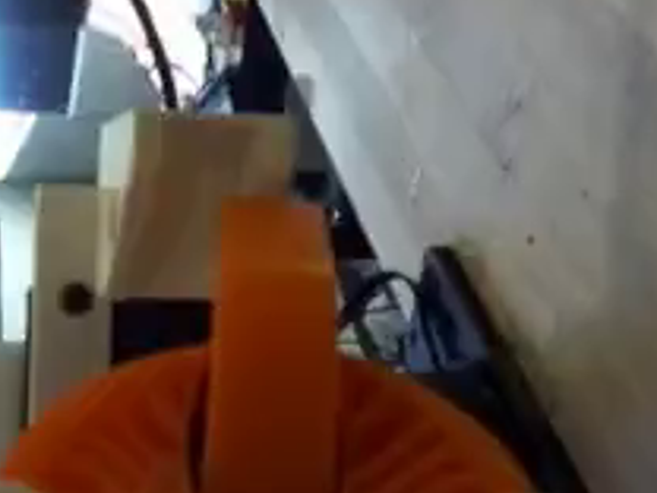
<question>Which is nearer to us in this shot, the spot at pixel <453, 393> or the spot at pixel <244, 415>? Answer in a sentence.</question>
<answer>Of the spot at pixel <453, 393> and the spot at pixel <244, 415>, the camera is closer to the spot at pixel <244, 415>.</answer>
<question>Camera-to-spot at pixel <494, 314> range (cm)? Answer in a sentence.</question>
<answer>Judging by eye, the spot at pixel <494, 314> is 48.7 cm from the camera.</answer>
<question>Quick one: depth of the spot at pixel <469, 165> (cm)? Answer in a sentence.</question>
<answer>The spot at pixel <469, 165> lies at roughly 51.0 cm from the camera.</answer>
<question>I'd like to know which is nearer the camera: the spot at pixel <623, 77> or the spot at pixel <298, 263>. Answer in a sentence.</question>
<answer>Of the spot at pixel <623, 77> and the spot at pixel <298, 263>, the camera is closer to the spot at pixel <298, 263>.</answer>
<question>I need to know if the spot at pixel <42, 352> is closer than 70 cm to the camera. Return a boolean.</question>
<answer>true</answer>
